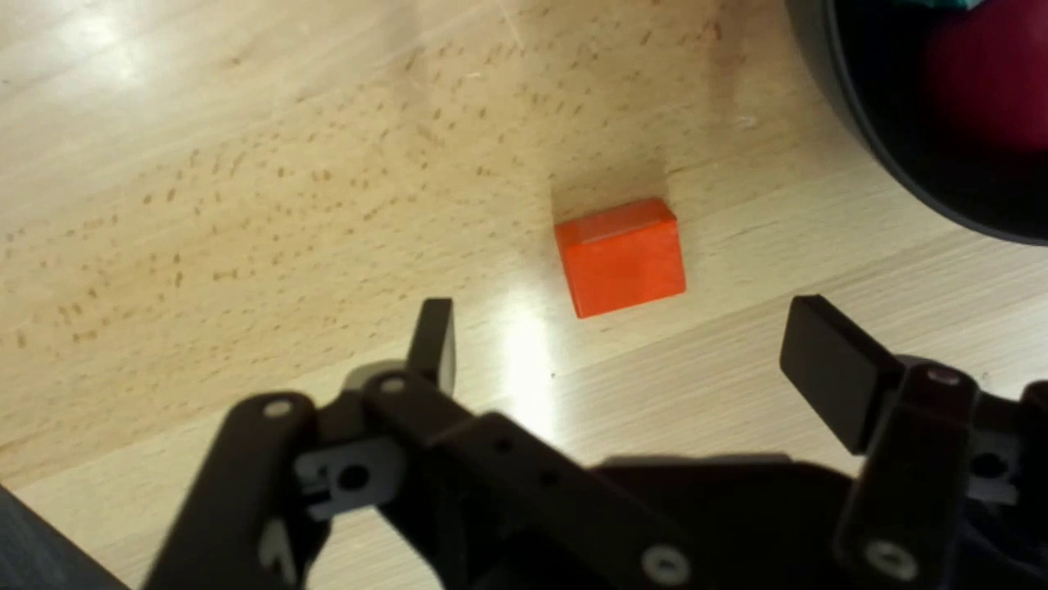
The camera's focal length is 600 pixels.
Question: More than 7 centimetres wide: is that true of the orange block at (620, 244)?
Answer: nope

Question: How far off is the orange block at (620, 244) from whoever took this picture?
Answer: 0.186 metres

